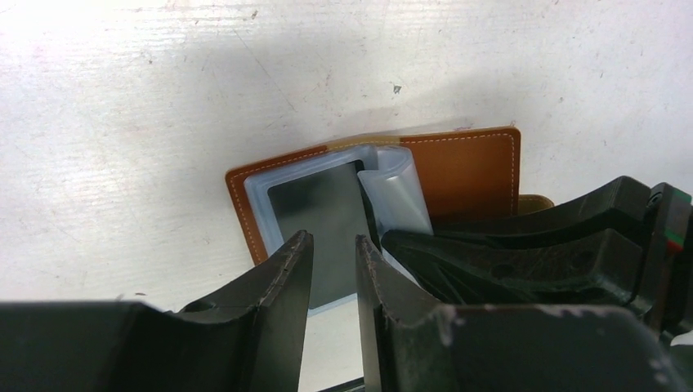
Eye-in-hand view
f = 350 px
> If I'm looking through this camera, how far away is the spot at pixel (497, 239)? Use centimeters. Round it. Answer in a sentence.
Relative to the camera, the spot at pixel (497, 239) sits at a depth of 17 centimeters.
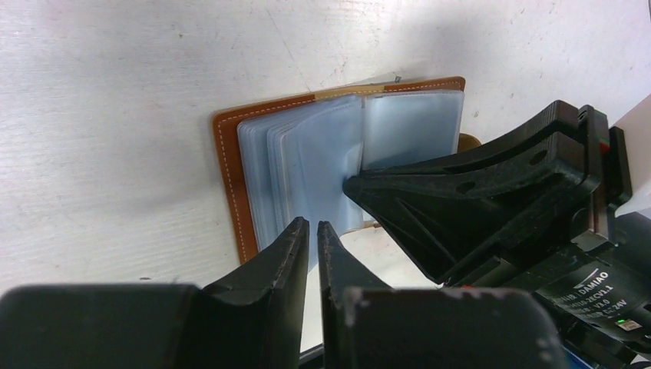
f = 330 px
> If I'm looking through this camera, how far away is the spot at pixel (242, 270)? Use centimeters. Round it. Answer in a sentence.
Relative to the camera, the spot at pixel (242, 270) sits at a depth of 9 centimeters.
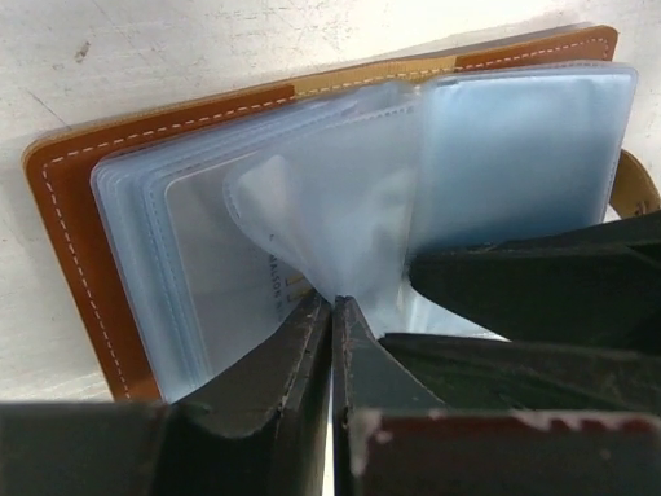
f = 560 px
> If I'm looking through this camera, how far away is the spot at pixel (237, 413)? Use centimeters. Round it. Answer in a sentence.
Relative to the camera, the spot at pixel (237, 413) sits at a depth of 7 centimeters.
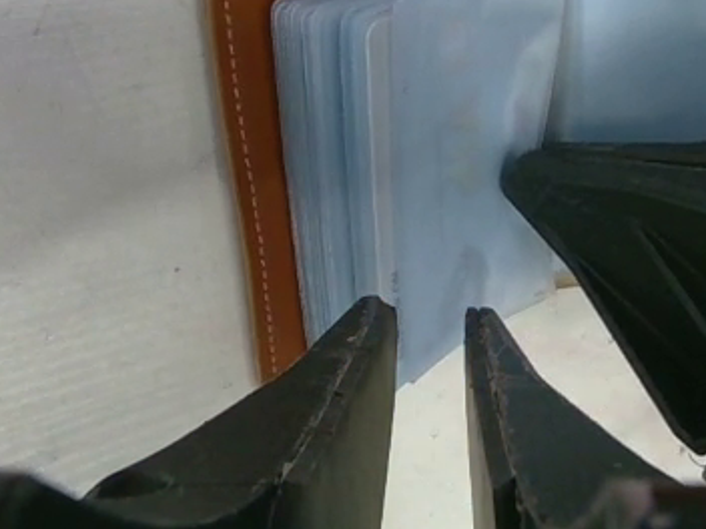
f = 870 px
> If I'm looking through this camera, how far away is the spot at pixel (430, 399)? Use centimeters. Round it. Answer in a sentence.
Relative to the camera, the spot at pixel (430, 399) sits at a depth of 25 centimeters.
